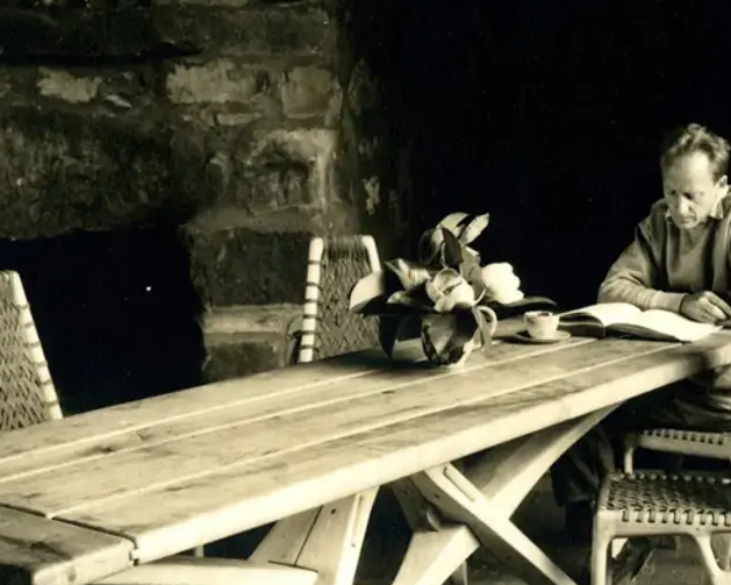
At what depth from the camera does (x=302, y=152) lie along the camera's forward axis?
4.44 m

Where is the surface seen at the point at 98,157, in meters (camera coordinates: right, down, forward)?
(-0.77, -0.39, 4.37)

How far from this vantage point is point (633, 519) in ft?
10.4

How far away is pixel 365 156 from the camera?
4.95 meters

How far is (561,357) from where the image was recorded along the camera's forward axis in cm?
343

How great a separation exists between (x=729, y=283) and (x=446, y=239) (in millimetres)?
1046

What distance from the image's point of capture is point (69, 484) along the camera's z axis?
7.88 feet

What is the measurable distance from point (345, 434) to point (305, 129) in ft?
6.29

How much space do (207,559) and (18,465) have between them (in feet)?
1.19

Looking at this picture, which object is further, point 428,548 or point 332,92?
point 332,92

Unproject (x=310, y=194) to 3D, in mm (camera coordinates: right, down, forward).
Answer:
(-161, -285, 4446)

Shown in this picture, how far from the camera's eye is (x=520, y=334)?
12.1ft

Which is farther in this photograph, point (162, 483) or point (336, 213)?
point (336, 213)

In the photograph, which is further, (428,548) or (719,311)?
(719,311)

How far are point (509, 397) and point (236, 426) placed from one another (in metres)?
0.56

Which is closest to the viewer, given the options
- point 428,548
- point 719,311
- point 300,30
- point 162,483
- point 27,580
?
point 27,580

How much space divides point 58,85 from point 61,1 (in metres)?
0.24

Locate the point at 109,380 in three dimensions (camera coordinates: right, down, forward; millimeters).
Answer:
(-838, 290, 4921)

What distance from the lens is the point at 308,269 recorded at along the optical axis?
12.6 ft

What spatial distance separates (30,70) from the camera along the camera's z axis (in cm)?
433

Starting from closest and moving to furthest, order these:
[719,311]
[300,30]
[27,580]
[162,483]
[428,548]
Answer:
[27,580] → [162,483] → [428,548] → [719,311] → [300,30]

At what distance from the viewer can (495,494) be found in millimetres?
3188

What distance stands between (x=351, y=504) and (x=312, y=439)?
0.47 feet
